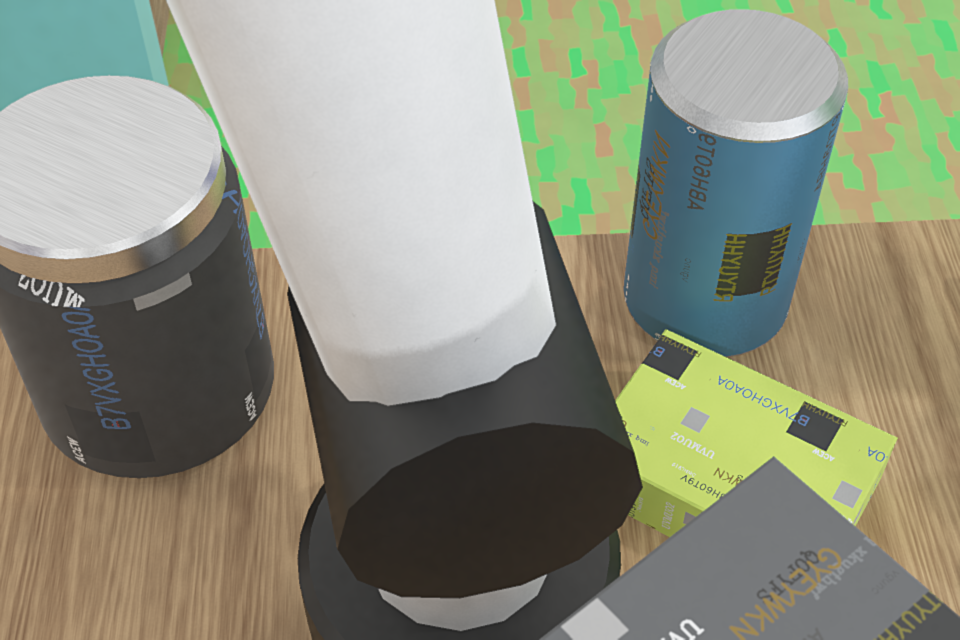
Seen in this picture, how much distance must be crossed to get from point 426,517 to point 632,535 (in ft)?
0.522

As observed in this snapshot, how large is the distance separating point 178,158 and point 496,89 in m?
0.183

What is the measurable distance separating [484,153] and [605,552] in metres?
0.198

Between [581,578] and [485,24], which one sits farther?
[581,578]

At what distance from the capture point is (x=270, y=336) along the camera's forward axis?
54.1 centimetres

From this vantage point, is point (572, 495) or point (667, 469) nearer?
point (572, 495)

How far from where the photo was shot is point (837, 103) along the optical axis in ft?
1.474

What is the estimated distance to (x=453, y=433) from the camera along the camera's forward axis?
319 mm

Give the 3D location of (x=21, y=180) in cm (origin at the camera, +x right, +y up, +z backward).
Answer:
(-14.2, 4.3, -42.4)

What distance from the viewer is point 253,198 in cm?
29.7

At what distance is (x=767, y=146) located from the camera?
442mm

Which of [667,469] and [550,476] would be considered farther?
[667,469]

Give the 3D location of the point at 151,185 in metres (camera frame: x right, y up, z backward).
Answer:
(-0.101, 0.041, -0.423)

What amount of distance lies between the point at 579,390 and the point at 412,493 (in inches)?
1.88

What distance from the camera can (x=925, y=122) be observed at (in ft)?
6.578

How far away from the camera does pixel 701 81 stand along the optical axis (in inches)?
17.81

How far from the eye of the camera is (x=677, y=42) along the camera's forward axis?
0.465 metres
